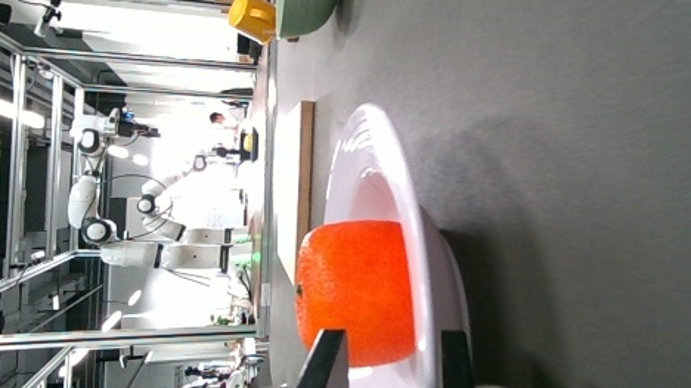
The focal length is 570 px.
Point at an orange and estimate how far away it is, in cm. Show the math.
Position in the image: (355, 288)
Edges: (347, 221), (358, 364)
Span in pixels = sqrt((358 - 347)**2 + (364 - 221)**2) = 143 px
Physical span ~ 5.6 cm
Distance from the camera = focal length * physical span / span in pixels = 570 * 5.6 / 143 = 22.3 cm
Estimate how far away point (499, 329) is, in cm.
19.7
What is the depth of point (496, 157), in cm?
20.5
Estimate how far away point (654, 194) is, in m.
0.126
